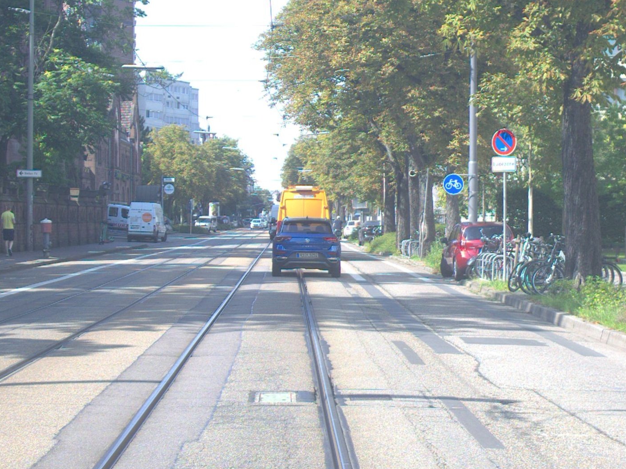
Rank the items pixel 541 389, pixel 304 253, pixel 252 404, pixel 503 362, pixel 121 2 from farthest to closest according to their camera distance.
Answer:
pixel 121 2
pixel 304 253
pixel 503 362
pixel 541 389
pixel 252 404

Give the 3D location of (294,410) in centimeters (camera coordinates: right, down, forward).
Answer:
(-15, 141, 1235)

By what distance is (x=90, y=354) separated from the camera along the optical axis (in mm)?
17090

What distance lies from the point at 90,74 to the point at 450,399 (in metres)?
55.0

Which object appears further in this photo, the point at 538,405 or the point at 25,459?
the point at 538,405

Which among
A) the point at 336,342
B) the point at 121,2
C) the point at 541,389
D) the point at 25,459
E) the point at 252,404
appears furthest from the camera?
the point at 121,2

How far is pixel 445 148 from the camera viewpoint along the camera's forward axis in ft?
170

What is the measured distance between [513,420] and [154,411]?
2881 millimetres

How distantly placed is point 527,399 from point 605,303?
10.6m

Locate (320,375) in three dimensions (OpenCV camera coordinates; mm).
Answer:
(75, 1362, 14928)

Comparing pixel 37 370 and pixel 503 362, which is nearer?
pixel 37 370

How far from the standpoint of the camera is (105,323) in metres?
22.0

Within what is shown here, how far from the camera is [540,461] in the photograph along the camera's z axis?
9.87 m

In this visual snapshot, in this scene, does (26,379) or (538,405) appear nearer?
(538,405)

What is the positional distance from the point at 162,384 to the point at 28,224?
1638 inches

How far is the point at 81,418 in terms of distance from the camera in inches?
461

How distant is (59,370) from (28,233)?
4036 centimetres

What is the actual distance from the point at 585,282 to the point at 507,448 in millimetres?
14314

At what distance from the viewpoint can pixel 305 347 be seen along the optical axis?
18.3m

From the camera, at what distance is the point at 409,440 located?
10.7 metres

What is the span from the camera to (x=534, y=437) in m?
11.2

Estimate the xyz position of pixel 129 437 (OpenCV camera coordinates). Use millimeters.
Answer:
(-1296, 1431, 10837)

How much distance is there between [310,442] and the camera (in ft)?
34.8
